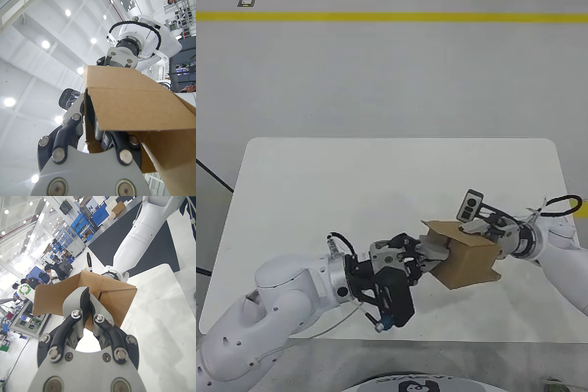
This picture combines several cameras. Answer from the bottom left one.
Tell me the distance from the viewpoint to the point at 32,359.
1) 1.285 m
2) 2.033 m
2
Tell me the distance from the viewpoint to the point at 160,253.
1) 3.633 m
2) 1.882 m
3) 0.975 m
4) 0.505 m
3
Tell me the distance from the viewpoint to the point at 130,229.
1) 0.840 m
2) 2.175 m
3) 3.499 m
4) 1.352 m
1
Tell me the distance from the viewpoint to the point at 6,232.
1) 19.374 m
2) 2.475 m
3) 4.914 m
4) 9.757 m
3
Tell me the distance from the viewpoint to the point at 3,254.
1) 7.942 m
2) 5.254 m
2
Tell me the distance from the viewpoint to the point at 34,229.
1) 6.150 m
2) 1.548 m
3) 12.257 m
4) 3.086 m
1
